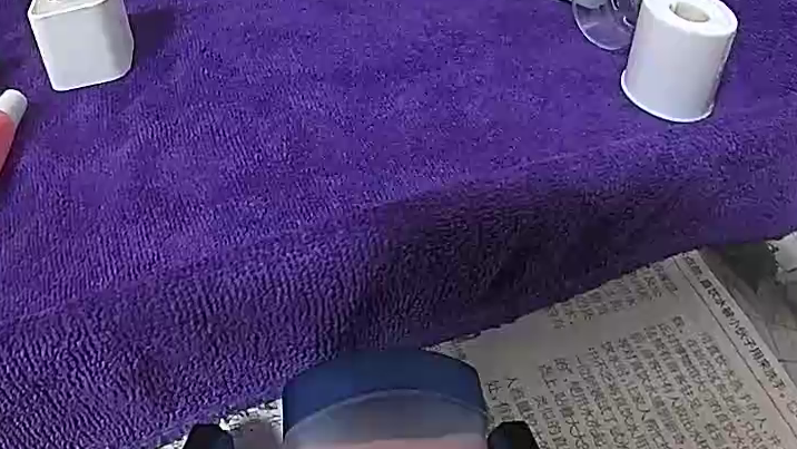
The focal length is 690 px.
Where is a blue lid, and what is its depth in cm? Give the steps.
Pixel: (372, 372)
Opposite edges: (283, 395), (478, 378)
Apparent span = sqrt((478 - 283)^2 + (395 - 378)^2) = 196 px
Physical span: about 3.4 cm
Distance = focal length * physical span / apparent span = 690 * 3.4 / 196 = 12.0 cm
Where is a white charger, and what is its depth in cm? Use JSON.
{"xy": [81, 30], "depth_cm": 18.3}
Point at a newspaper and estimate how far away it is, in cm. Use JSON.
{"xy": [793, 418], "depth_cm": 12.6}
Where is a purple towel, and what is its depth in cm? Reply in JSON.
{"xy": [323, 162], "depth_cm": 17.0}
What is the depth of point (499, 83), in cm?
19.1
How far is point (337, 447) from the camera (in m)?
0.108
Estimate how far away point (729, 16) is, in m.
0.165
